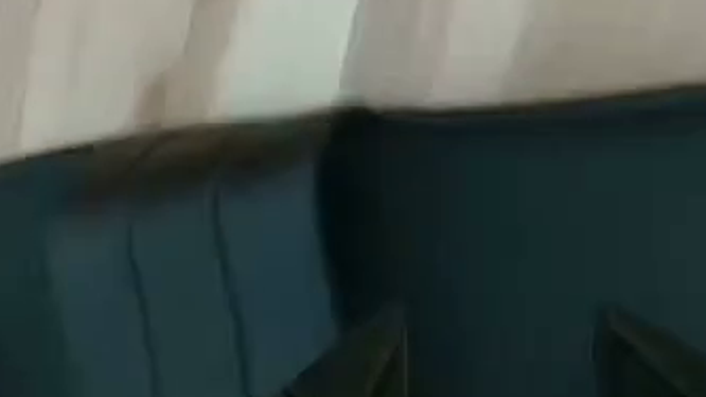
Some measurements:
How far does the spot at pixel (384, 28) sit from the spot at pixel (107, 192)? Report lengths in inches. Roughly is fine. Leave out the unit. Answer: 3
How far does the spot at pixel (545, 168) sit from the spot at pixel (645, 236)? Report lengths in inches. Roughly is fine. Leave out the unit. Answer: 1
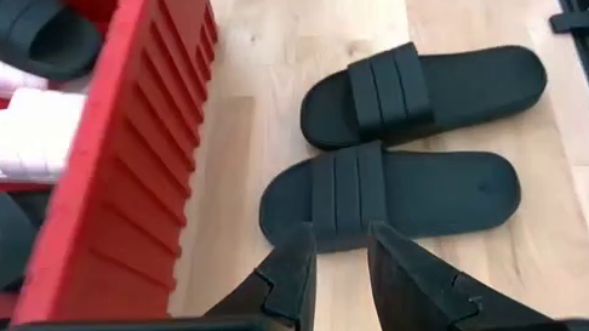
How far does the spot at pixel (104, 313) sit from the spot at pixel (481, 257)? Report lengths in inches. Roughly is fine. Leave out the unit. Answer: 12
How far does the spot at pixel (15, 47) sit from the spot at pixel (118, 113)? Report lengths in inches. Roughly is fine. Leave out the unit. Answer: 11
